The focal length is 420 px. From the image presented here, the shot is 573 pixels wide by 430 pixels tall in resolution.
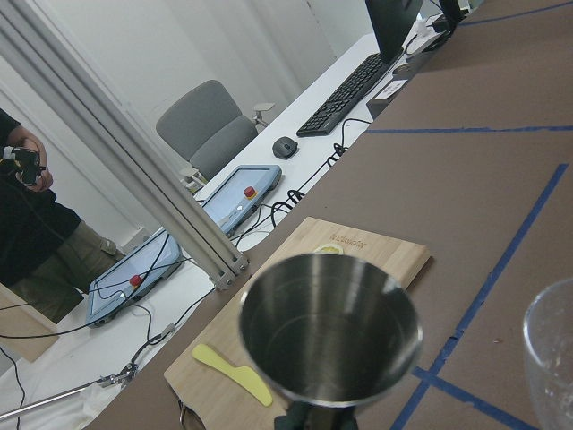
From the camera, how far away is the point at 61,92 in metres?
0.51

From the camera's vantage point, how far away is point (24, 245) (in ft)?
4.40

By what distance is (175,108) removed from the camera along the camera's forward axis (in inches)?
84.26

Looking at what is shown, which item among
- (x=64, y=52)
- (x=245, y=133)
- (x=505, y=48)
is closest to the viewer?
(x=64, y=52)

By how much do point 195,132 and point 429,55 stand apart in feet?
4.65

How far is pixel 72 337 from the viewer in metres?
1.10

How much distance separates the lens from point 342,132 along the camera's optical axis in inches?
45.95

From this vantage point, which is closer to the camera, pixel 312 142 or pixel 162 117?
pixel 312 142

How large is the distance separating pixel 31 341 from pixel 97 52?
1766 millimetres

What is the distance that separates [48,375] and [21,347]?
140 millimetres

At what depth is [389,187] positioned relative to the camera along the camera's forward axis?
66.3 centimetres

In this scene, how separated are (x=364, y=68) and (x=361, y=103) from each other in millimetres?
222

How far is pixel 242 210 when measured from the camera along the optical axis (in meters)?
1.06

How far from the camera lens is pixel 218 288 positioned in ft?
2.29

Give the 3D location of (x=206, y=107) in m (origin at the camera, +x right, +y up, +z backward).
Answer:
(-0.430, 0.584, -2.222)

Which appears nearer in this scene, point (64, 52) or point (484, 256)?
point (484, 256)

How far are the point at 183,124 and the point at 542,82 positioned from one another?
1.81 m

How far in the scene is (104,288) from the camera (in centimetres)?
113.8

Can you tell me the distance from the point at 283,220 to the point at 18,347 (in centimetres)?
83.2

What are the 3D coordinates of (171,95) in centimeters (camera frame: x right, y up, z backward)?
(-71.1, 75.2, -256.5)

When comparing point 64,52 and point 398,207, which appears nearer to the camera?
point 64,52

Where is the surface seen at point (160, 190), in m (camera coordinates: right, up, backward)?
(-0.183, 0.039, -0.602)

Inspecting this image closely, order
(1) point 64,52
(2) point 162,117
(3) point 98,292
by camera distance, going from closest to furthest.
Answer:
(1) point 64,52
(3) point 98,292
(2) point 162,117
